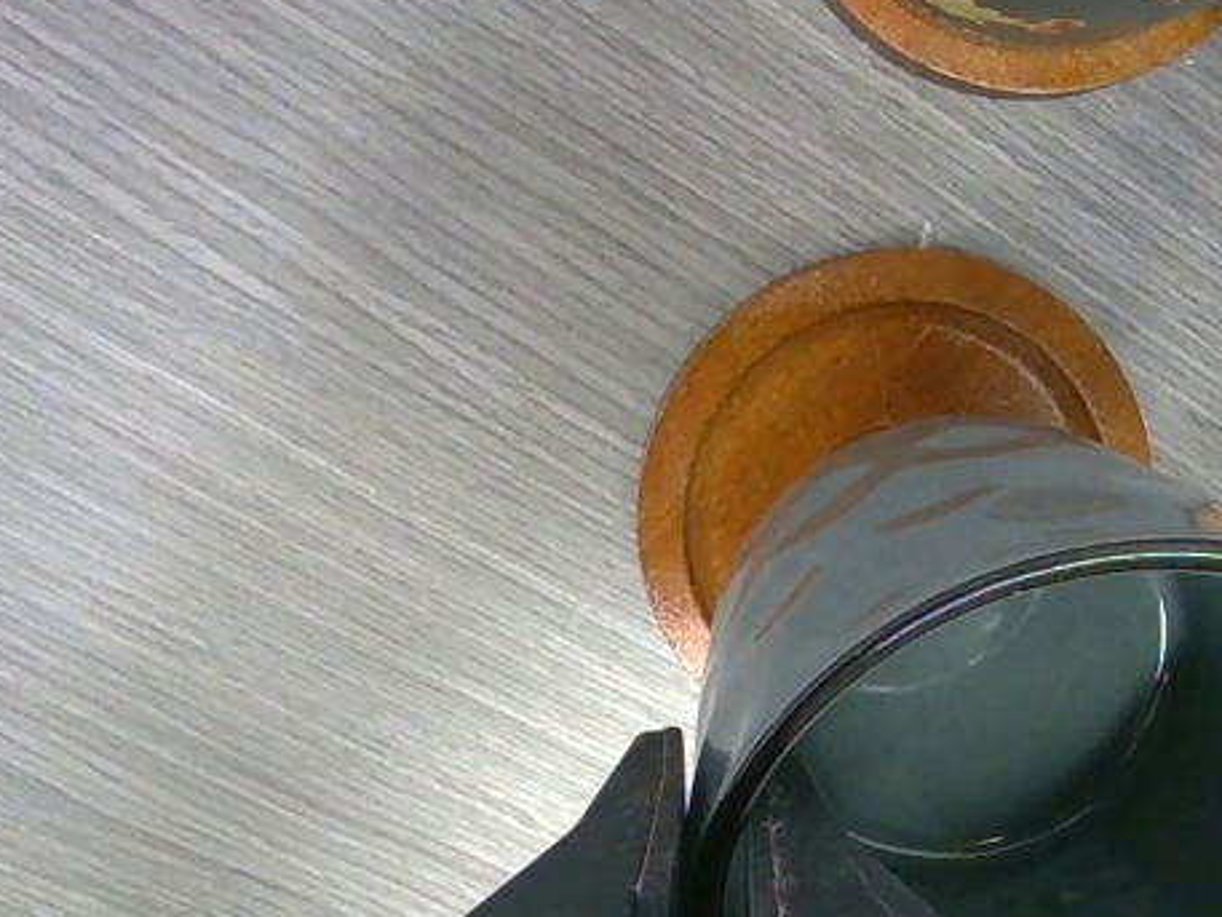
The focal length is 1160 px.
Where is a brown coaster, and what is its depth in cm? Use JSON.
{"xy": [857, 388], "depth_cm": 23.4}
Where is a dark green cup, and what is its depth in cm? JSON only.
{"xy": [1094, 707], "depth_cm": 19.1}
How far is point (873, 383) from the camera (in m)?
0.23
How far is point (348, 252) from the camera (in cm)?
23.0
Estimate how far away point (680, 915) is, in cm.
11.4
